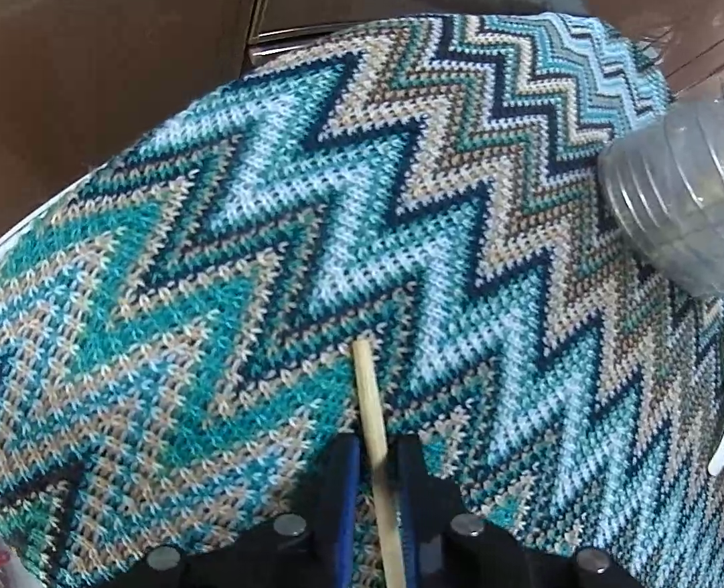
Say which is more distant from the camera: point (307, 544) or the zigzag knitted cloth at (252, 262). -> zigzag knitted cloth at (252, 262)
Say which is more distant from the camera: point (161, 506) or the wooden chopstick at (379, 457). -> wooden chopstick at (379, 457)
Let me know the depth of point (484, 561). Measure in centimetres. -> 6.2
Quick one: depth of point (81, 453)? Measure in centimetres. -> 9.7
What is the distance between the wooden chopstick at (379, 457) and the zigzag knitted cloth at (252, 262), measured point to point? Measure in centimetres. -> 7.5
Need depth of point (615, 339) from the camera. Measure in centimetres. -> 18.4
